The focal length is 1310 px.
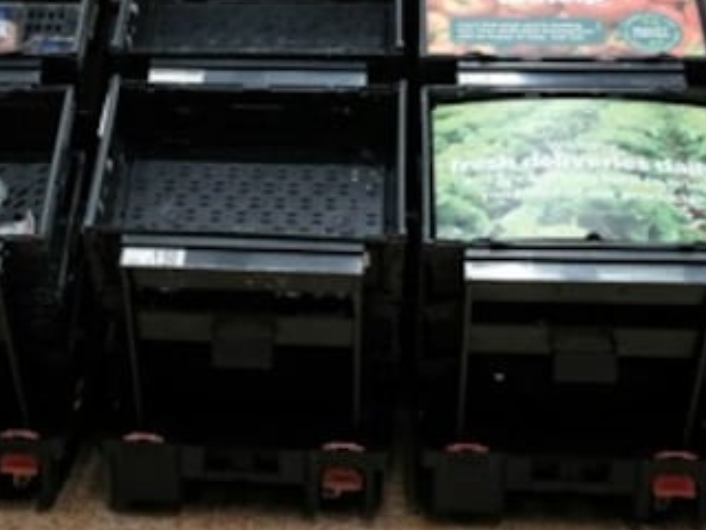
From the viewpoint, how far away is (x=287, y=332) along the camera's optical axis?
2779 millimetres

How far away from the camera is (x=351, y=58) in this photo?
299 cm

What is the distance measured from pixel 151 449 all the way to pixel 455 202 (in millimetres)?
863

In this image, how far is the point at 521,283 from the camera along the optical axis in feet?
8.68

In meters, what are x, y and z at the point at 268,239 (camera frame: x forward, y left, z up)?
(2.69, 0.17, 0.05)

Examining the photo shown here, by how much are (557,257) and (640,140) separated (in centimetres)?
40

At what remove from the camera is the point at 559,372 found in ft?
9.17

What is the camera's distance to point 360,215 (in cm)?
302

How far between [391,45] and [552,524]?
1.15 metres

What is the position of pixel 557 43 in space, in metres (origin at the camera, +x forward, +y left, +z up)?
(3.08, -0.47, 0.51)

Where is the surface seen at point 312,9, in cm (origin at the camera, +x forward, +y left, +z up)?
(334, 10, 65)

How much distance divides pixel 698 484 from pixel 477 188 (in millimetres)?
802

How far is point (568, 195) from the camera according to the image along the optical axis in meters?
2.82

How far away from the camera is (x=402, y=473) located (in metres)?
3.23

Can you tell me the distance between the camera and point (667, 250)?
105 inches

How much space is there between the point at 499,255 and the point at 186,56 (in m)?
0.87

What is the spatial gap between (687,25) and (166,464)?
1.55 m

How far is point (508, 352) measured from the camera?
2.81 meters
